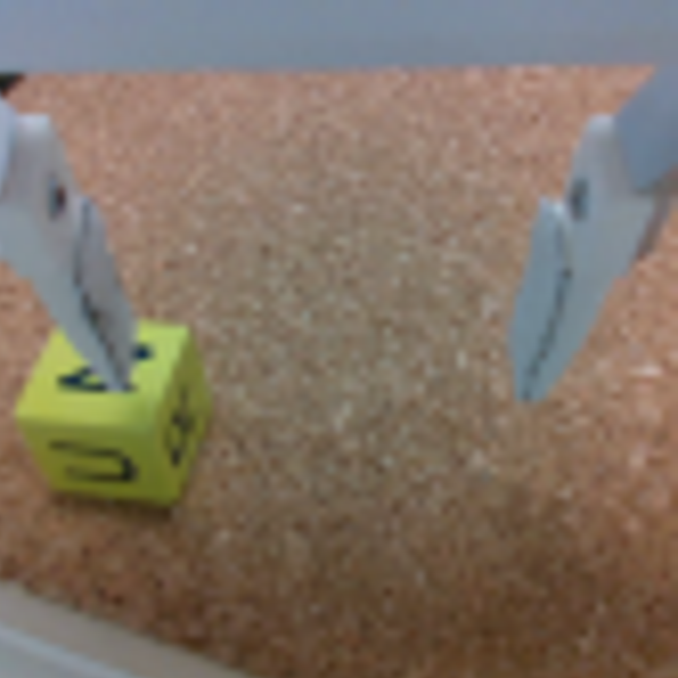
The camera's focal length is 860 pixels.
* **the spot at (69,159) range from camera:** 13.0 in
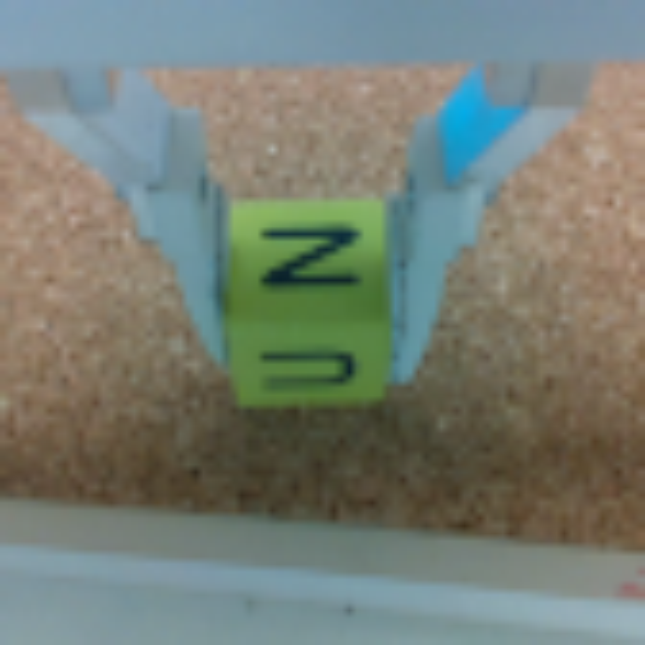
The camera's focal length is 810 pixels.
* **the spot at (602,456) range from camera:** 8.0 in
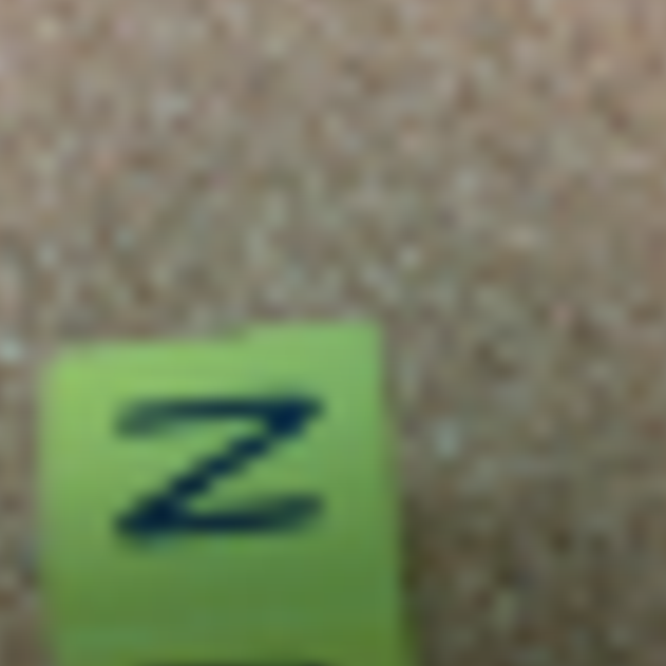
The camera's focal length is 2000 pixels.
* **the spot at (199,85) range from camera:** 10.8 in
